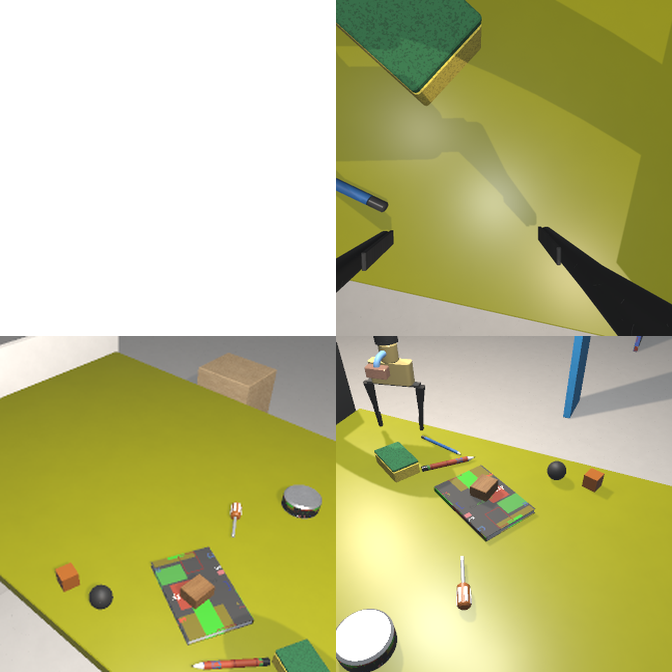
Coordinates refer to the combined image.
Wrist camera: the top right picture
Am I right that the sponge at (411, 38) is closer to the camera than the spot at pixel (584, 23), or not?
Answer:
Yes.
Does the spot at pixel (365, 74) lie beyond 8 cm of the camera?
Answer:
Yes.
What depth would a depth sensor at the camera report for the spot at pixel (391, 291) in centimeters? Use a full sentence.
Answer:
Looking through the camera, the spot at pixel (391, 291) is about 90 cm away.
